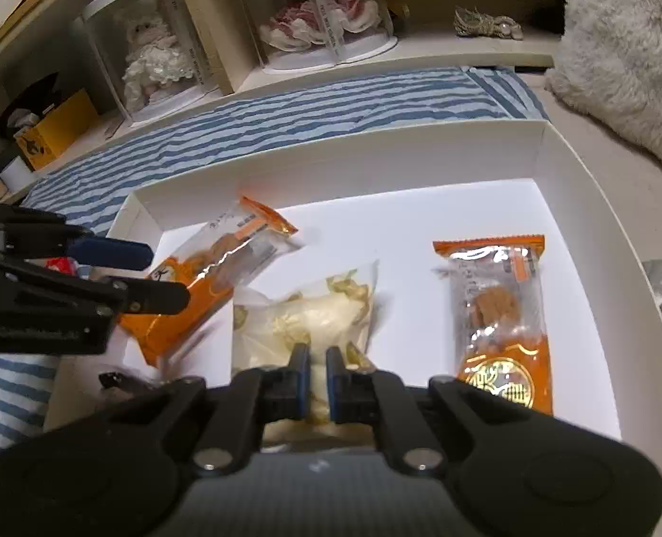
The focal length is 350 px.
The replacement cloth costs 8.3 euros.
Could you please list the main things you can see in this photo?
I can see a black gripper, a white open box with two orange-and-clear packets and a pale pouch, a striped blue cloth, clear display cases and something fluffy.
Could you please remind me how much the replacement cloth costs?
8.3 euros
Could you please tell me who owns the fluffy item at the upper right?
I'm sorry, but the photo can't show who owns it.
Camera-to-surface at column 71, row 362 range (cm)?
~17.2 cm
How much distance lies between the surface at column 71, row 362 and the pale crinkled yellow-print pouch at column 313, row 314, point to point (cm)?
~15.9 cm
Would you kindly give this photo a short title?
Gripper over wrapped snacks in a white box
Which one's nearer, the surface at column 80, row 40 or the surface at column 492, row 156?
The surface at column 492, row 156
